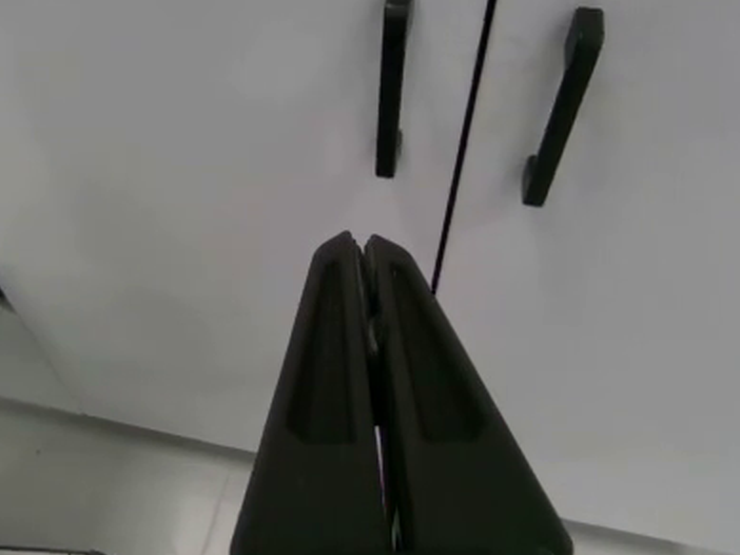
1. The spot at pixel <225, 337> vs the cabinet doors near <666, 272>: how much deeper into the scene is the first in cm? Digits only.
15.4
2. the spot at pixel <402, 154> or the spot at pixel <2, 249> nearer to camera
spot at pixel <402, 154>
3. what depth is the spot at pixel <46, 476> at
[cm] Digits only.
79.4
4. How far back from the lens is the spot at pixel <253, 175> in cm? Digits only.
38.1
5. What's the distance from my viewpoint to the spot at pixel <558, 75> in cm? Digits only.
29.6
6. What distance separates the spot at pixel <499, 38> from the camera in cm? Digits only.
28.7
